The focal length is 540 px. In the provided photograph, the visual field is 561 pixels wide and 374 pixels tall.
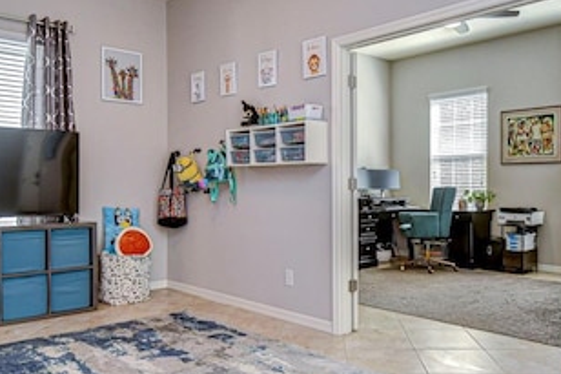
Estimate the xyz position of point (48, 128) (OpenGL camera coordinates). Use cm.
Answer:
(-199, 51, -481)

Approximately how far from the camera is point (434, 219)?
20.8 feet

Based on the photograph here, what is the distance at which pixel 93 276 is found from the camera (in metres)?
4.75

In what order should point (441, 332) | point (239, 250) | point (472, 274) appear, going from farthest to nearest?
point (472, 274)
point (239, 250)
point (441, 332)

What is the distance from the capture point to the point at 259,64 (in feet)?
14.7

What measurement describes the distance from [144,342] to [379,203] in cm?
428

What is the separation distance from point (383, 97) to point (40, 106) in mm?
4906

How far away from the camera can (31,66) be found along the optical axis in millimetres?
4781

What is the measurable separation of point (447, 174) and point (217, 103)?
12.8ft

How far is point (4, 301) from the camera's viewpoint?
4.31 m

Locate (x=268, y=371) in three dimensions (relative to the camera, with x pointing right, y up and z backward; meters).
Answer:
(-0.06, -1.04, -3.13)

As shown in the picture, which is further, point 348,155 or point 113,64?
point 113,64

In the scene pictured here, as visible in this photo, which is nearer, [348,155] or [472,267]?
[348,155]

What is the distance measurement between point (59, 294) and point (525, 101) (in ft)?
18.5

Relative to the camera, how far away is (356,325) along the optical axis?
400 centimetres

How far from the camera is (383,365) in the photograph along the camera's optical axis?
3207 mm

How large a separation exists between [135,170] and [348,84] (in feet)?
8.36

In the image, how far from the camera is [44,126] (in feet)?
15.8

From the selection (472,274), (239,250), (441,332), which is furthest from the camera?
(472,274)

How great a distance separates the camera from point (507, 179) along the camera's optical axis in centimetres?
683

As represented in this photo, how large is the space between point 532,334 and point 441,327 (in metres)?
0.63

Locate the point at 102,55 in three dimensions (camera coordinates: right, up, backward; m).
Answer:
(-1.68, 1.26, -5.25)

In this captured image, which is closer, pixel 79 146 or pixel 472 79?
pixel 79 146
